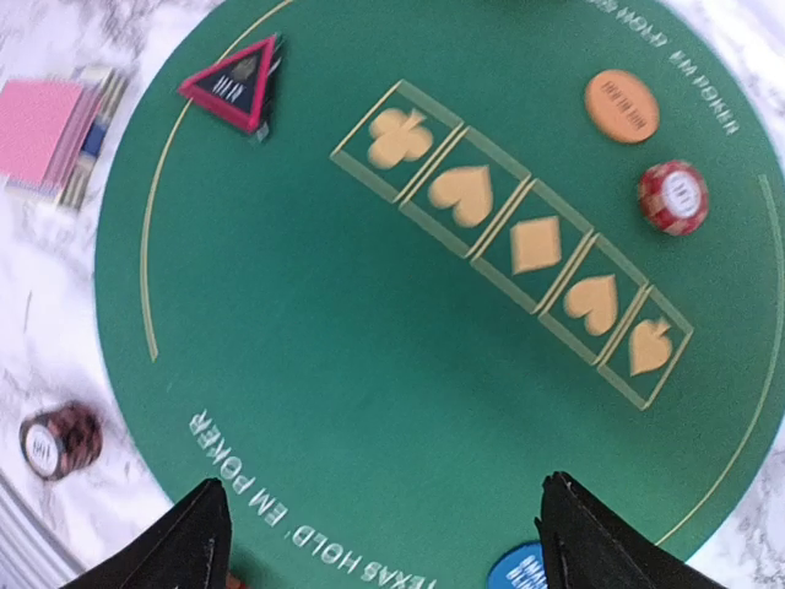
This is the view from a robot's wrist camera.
<question>If the gripper pulled the orange disc sideways toward itself, which way would the orange disc slide, right or left, from the camera's view?
a: left
b: right</question>
<answer>a</answer>
<question>Were the chip at (671, 189) dragged directly toward the gripper, would it drift left or right in this view?
a: left
b: right</question>
<answer>a</answer>
<question>Between the chip at (671, 189) and the image centre, which has the larger pixel x-coordinate, the object or the centre?
a: the object
b: the centre</question>
<answer>a</answer>
<question>If a curtain were drawn across the photo starting from the left edge, would the orange disc be hidden before the centre is?
a: yes
b: no</question>
<answer>b</answer>
